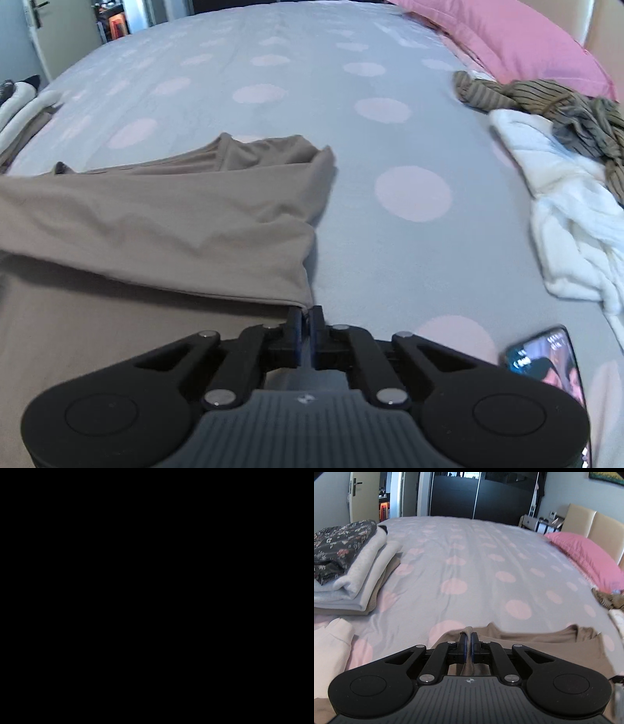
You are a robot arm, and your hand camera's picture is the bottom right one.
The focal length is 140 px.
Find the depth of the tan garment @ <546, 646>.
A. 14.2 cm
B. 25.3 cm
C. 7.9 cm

B.

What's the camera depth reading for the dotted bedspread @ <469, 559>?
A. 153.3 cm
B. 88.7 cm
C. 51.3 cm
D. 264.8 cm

C.

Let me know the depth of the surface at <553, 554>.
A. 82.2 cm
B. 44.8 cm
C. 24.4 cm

A.

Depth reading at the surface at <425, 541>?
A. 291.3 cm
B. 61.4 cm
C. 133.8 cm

B.

